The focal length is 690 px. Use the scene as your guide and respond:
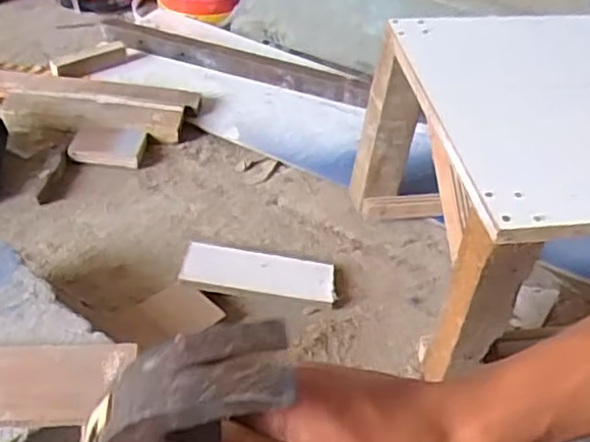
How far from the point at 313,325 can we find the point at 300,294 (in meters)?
0.032

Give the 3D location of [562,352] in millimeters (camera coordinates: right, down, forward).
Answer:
(112, 55, 292)

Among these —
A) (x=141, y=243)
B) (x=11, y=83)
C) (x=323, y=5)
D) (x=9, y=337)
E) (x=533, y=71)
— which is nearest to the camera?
(x=9, y=337)

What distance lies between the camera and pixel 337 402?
0.290 meters

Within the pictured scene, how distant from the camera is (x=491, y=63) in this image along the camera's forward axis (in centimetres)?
61.8

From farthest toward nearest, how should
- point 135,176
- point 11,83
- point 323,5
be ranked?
point 323,5
point 11,83
point 135,176

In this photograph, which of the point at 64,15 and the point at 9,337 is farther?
the point at 64,15

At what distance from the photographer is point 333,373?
0.305 metres

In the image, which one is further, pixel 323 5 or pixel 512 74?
pixel 323 5

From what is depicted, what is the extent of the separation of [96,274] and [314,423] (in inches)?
16.90

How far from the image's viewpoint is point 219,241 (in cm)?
71.8

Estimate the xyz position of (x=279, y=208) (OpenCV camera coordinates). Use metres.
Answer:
(-0.017, -0.014, 0.766)

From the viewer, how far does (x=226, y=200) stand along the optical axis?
76.4cm

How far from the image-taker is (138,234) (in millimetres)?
711

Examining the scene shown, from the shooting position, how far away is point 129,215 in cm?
72.8

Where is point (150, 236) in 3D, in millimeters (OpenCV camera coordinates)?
(-148, 15, 711)

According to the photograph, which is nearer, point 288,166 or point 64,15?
point 288,166

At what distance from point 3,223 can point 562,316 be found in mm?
564

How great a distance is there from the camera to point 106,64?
90.0cm

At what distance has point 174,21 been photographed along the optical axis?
99.7cm

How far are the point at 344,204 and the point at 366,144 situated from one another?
3.47 inches

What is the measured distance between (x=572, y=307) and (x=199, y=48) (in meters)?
0.564

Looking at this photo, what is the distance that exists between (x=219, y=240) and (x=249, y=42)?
38.3 centimetres
